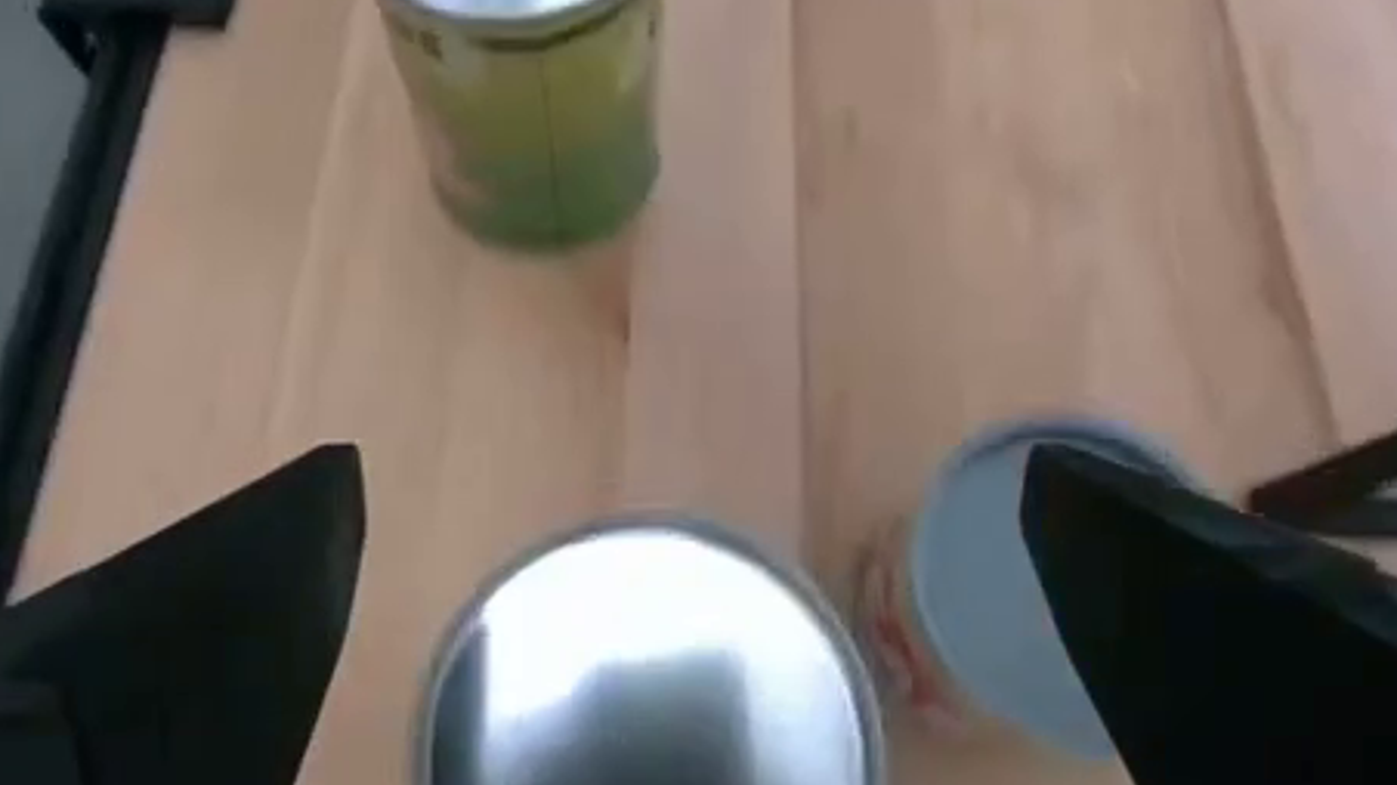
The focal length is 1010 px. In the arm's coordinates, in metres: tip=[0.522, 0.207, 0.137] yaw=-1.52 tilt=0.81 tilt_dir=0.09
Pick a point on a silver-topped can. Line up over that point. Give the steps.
Silver-topped can: pixel (653, 693)
Where the gripper would land: (696, 571)
Offset right in the image ≈ -0.007 m
Offset up in the image ≈ -0.018 m
Image right, in the arm's axes = (cos(yaw), sin(yaw)) = (cos(-1.52), sin(-1.52)) = (0.051, -0.999)
Image up, in the arm's axes = (-sin(yaw), cos(yaw)) = (0.999, 0.051)
Move = offset right * image right + offset up * image up = -0.007 * (0.051, -0.999) + (-0.018) * (0.999, 0.051) = (-0.018, 0.006) m
New position = tip + move = (0.522, 0.207) + (-0.018, 0.006) = (0.504, 0.213) m
Distance to move = sqrt((-0.018)^2 + 0.006^2) = 0.019 m
Lined up already (within 0.02 m)? 0.019 < 0.02, so yes
